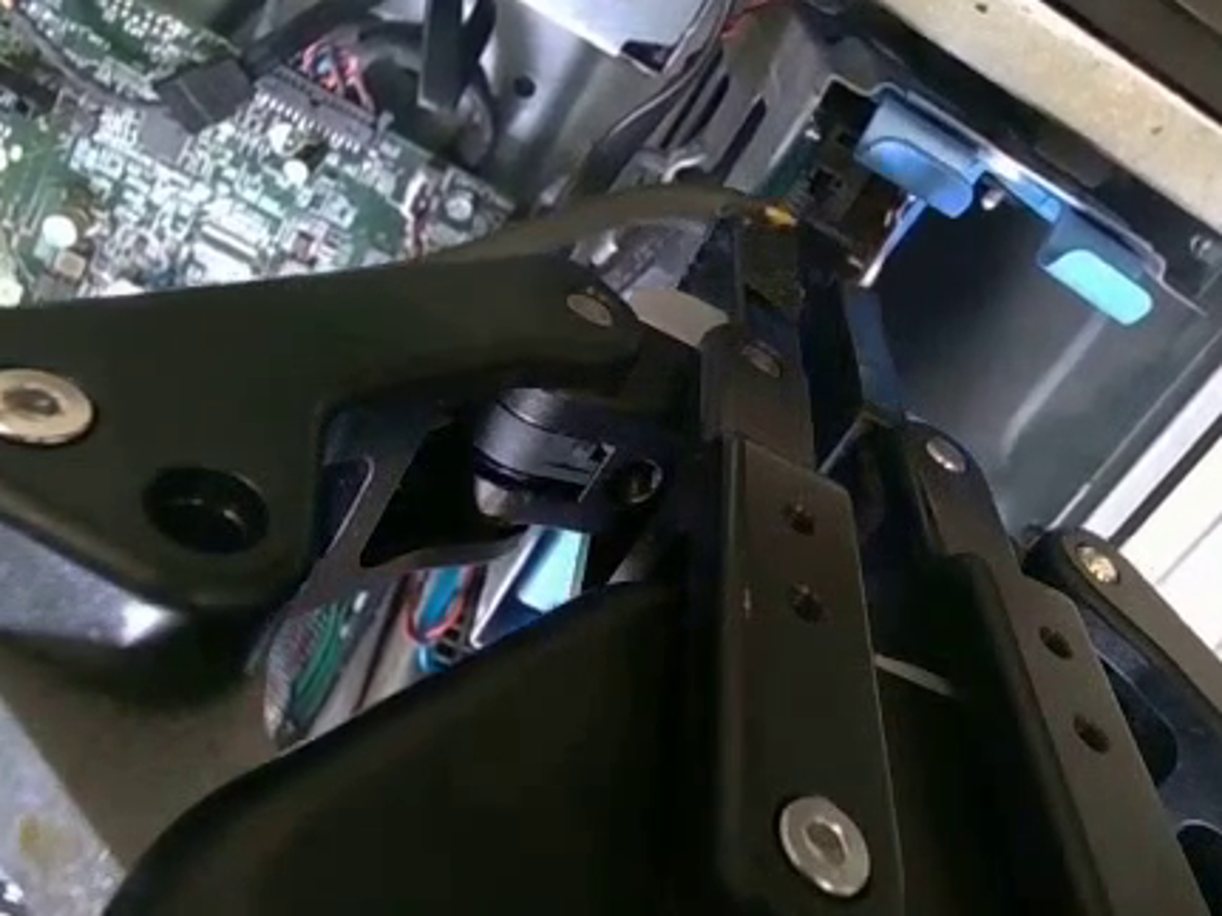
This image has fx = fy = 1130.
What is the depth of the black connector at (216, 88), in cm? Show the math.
Physical size ~ 1.9 cm
Edge pixels: (168, 109), (247, 75)
Apparent size = sqrt((247 - 168)**2 + (109 - 75)**2) = 86 px
Distance = focal length * physical size / apparent size = 1130 * 1.9 / 86 = 25.0 cm
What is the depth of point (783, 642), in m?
0.078
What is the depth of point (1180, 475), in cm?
16.4
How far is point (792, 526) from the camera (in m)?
0.092
